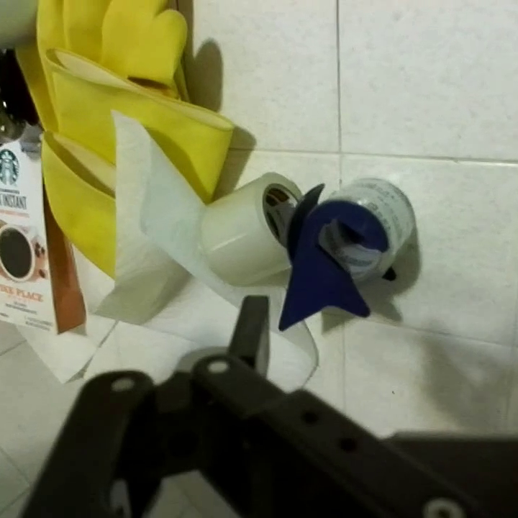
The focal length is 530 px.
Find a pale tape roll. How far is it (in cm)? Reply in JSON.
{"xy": [246, 218], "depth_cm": 30.0}
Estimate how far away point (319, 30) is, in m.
0.299
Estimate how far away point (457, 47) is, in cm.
27.2
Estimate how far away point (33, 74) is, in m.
0.341
